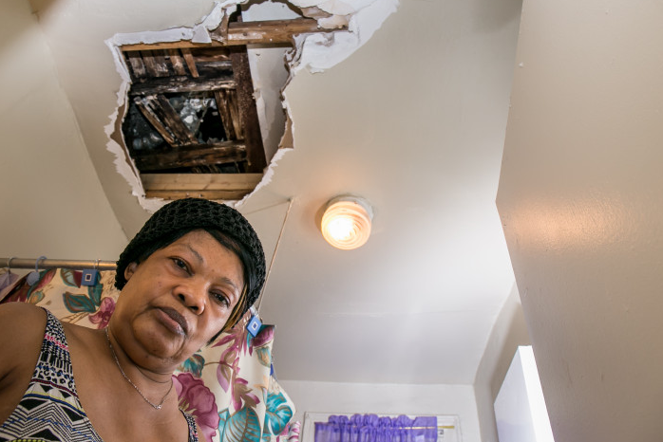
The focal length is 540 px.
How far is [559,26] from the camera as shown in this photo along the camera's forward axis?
91cm

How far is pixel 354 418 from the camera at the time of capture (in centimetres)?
234

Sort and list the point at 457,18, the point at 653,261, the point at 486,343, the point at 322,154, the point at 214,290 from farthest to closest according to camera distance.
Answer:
the point at 486,343 → the point at 322,154 → the point at 457,18 → the point at 214,290 → the point at 653,261

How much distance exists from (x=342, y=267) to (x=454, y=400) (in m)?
0.90

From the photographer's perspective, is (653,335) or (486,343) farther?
(486,343)

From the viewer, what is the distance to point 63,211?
1777 mm

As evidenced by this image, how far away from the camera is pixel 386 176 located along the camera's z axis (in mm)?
1779

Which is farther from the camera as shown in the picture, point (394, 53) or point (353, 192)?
point (353, 192)

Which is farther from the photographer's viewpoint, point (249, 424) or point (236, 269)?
point (249, 424)

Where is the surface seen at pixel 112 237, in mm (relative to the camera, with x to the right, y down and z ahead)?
(-832, 63, 2017)

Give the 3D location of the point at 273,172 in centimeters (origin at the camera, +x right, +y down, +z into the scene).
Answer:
(-20, -17, 180)

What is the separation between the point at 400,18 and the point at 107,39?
856 mm

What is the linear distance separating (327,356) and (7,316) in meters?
1.80

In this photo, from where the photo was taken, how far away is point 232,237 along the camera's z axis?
104 cm

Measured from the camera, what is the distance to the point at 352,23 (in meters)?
1.47

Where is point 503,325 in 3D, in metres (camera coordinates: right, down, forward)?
(0.68, 0.41, 2.14)

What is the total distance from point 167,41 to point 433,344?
5.24 ft

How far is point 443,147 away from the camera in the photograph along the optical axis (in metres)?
1.69

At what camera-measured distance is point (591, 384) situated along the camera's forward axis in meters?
0.83

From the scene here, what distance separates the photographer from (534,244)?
1.03 m

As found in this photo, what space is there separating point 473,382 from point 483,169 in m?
1.18

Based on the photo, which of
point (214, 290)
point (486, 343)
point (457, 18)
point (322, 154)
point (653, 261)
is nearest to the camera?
point (653, 261)
